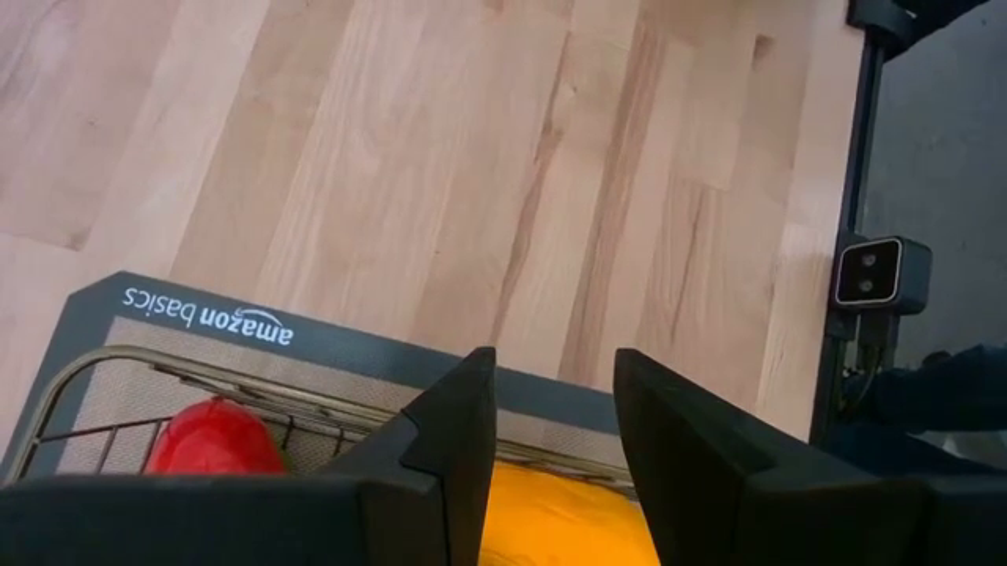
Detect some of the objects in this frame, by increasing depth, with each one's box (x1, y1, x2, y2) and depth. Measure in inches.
1. orange object: [480, 462, 659, 566]; 7.6 in
2. red object: [145, 398, 286, 475]; 8.4 in
3. gray baking mat: [0, 272, 625, 476]; 11.0 in
4. metal wire basket: [6, 346, 636, 500]; 11.4 in

